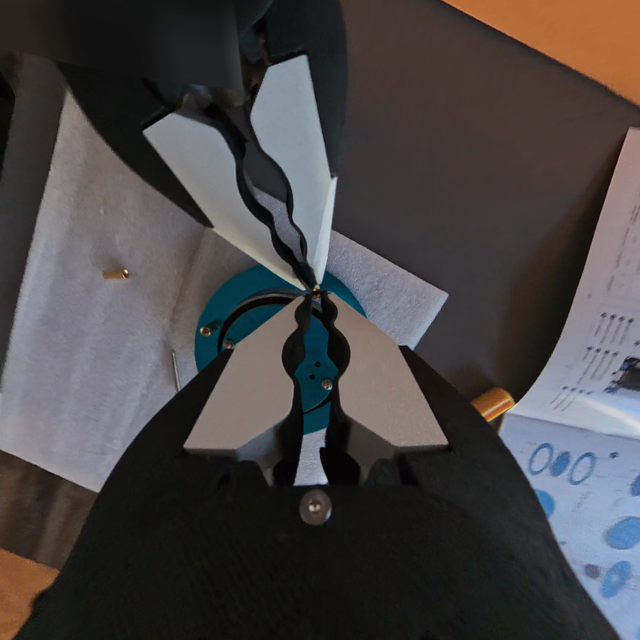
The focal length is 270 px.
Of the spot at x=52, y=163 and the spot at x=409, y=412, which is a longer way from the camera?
spot at x=52, y=163
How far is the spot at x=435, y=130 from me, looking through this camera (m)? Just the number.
0.169
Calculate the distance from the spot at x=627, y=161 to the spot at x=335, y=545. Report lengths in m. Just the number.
0.263
